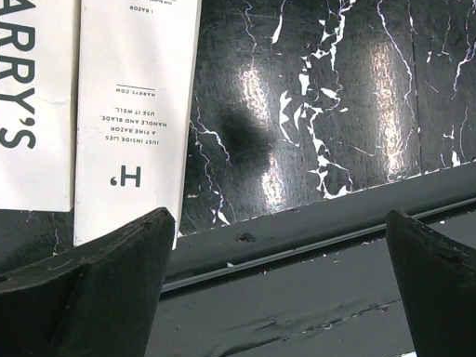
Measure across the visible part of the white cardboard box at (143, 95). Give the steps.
Physical size ≈ 5.7 cm
Edges: (79, 94), (191, 97)
Size in pixels = √((191 - 79)² + (97 - 94)²) = 112 px
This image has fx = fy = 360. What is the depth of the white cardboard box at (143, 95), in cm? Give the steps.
Distance from the camera = focal length · physical size / size in pixels = 360 · 5.7 / 112 = 18.3 cm
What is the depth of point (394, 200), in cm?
30.2
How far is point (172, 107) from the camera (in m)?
0.201
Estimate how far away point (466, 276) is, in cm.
8.6
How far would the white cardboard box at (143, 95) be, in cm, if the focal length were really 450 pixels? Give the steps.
Distance from the camera = focal length · physical size / size in pixels = 450 · 5.7 / 112 = 22.9 cm
